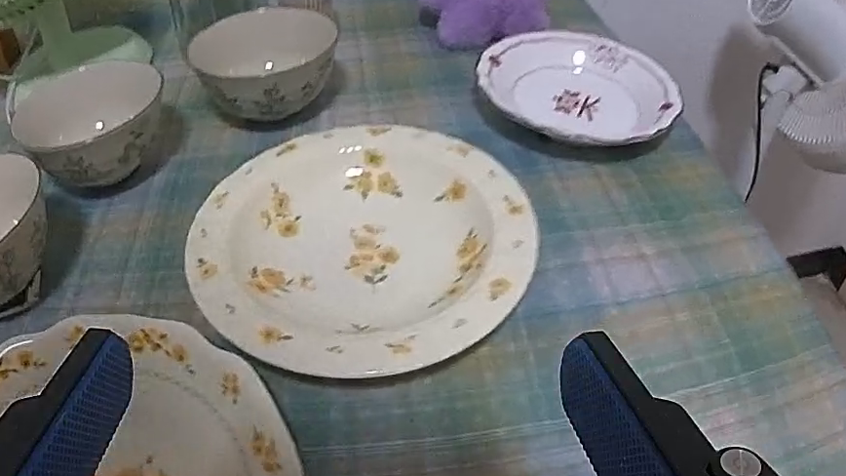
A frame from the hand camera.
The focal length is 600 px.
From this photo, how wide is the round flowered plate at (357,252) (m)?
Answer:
0.204 metres.
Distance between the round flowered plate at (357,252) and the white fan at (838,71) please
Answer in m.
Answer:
0.648 metres.
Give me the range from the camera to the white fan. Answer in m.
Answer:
0.546 metres.
